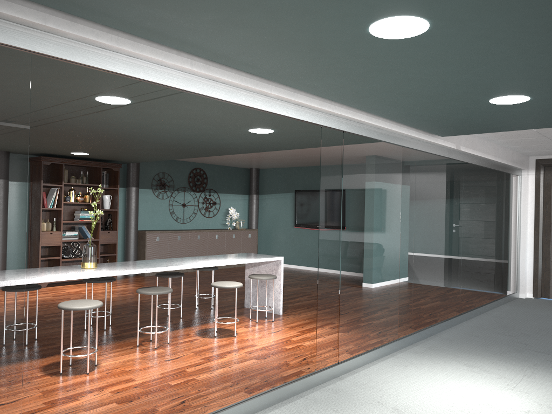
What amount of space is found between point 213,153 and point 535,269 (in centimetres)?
519

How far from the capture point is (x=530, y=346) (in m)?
4.61

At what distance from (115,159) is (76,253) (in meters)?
1.71

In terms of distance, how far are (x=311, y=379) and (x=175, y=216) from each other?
22.2 ft

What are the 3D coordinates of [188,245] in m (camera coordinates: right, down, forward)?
(-1.72, 0.75, 9.40)

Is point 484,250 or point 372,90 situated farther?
point 484,250

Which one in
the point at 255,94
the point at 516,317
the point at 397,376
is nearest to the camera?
the point at 255,94

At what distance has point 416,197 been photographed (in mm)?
4664

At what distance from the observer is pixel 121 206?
875cm

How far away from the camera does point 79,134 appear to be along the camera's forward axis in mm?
5220

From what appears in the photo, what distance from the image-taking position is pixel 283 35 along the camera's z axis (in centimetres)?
213

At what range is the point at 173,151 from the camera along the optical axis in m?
6.61

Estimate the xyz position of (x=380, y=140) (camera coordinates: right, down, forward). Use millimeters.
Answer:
(896, -567, 4107)

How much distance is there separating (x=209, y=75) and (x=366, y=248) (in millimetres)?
2079

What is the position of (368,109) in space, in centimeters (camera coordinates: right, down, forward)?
(70, -73, 359)

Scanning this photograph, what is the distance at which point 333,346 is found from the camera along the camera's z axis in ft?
11.9

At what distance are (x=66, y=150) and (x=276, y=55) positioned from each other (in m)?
5.24

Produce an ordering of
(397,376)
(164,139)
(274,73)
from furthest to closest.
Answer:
(164,139), (397,376), (274,73)

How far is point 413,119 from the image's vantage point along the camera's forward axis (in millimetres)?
3938

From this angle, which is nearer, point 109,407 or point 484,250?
point 109,407

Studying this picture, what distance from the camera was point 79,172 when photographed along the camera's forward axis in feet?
26.5

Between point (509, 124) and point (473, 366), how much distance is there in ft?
6.75
